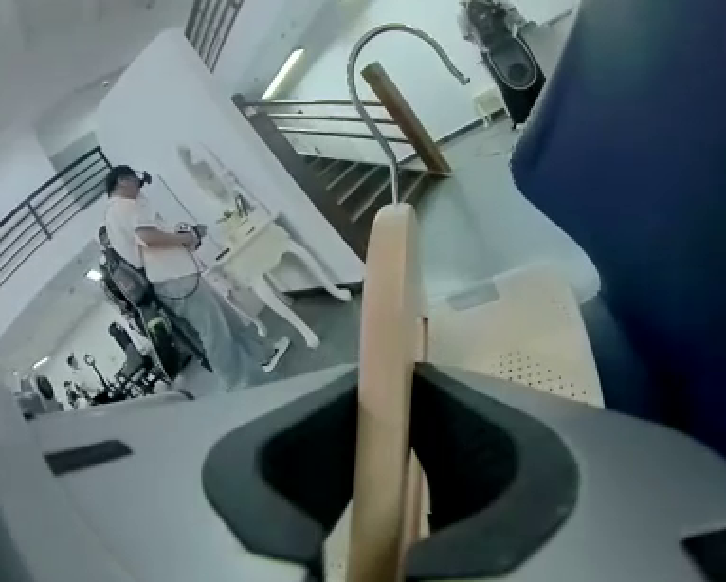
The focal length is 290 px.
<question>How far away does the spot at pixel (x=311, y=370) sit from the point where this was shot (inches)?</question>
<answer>65.9 inches.</answer>
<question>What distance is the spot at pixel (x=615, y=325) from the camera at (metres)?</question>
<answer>0.305 metres.</answer>
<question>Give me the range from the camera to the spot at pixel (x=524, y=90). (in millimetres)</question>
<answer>1780 millimetres.</answer>
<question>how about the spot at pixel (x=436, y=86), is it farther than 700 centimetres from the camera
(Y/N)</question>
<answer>N.</answer>
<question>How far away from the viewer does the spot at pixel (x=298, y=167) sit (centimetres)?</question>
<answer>155.4 centimetres.</answer>
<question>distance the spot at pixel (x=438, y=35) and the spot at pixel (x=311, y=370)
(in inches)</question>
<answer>138.0 inches.</answer>
